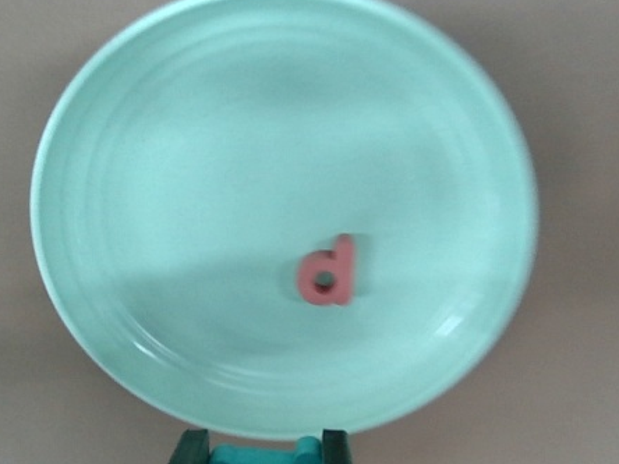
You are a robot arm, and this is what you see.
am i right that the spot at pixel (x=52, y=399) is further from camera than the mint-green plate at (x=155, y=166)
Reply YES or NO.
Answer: YES.
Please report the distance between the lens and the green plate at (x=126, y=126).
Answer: 20.8 centimetres.
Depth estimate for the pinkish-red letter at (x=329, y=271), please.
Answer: 23.8 centimetres.
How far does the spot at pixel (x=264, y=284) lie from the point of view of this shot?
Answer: 24.4 centimetres.
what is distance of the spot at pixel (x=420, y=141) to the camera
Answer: 21.7 centimetres.
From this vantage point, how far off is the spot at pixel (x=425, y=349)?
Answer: 24.8 centimetres.
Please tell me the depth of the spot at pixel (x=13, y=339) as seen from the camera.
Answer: 25.8 centimetres.
